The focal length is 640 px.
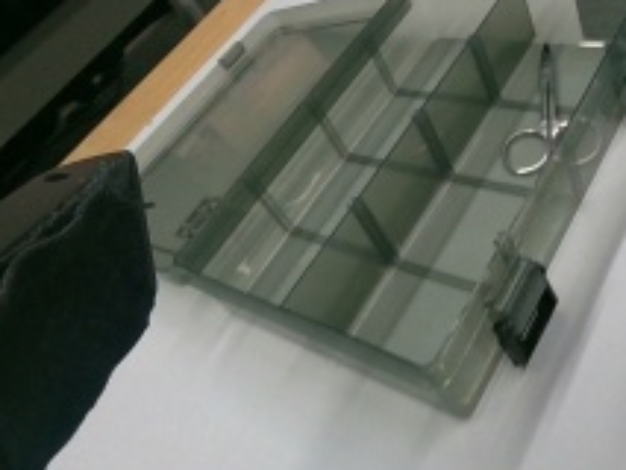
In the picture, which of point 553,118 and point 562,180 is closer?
point 562,180

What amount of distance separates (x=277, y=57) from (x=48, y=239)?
0.349 metres

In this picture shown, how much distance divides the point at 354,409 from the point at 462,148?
12.6 centimetres

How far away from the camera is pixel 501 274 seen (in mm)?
195

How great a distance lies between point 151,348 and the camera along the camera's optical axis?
1.002ft

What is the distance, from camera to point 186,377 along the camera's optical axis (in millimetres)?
284

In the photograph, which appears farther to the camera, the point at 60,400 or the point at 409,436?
the point at 409,436

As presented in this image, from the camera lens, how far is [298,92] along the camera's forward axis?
0.368m

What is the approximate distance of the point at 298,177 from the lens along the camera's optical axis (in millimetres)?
306

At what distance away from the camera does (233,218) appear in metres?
0.286

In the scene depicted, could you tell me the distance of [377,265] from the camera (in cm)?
25.8

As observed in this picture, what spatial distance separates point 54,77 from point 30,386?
178.8 centimetres

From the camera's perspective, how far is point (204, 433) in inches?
10.22

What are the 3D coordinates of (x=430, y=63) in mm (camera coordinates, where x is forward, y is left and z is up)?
(338, -64, 94)

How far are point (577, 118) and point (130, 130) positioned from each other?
349 millimetres

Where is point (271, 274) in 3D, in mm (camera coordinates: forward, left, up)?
(295, 17, -18)

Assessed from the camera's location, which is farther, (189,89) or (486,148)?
(189,89)

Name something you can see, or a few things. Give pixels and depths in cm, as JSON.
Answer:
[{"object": "translucent grey plastic compartment box", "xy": [404, 186], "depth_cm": 25.8}]
